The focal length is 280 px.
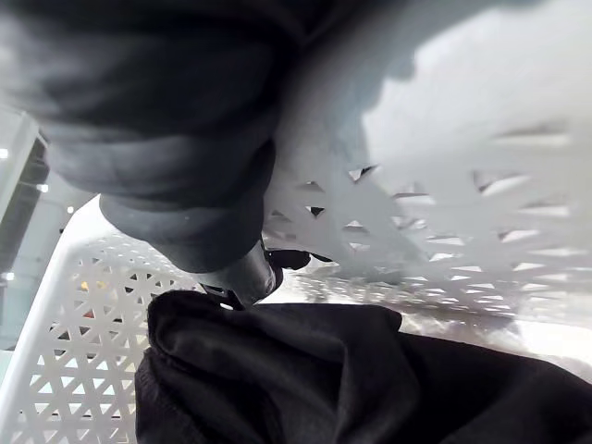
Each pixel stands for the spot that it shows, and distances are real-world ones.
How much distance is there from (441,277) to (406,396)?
5.1 cm

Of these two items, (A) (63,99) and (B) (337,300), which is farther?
(B) (337,300)

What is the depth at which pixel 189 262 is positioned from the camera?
0.244 feet

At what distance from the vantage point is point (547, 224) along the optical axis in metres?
0.066

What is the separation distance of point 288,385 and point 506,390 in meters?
0.096

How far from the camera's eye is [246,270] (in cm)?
8.7

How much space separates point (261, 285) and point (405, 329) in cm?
11.7

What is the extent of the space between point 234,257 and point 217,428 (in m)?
0.108

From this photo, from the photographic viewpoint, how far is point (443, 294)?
0.133 m

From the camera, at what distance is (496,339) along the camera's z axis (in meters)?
0.154

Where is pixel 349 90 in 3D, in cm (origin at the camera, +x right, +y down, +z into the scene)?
(1.0, -2.4, 4.8)

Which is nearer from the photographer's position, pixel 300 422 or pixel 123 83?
pixel 123 83

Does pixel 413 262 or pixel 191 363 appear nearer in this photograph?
pixel 413 262

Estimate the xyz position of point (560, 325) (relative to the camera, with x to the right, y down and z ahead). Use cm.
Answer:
(13.0, 4.4, 13.2)

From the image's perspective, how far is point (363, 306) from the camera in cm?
13.5

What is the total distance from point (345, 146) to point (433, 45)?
0.074 ft

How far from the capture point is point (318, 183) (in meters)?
0.072

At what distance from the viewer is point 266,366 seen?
136 mm

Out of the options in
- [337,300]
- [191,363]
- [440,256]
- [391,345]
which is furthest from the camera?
[337,300]

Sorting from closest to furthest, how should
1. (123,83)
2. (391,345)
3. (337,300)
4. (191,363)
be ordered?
(123,83)
(391,345)
(191,363)
(337,300)

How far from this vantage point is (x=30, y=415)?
0.553ft

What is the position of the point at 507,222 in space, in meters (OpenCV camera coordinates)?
(0.054, -0.002, 0.069)
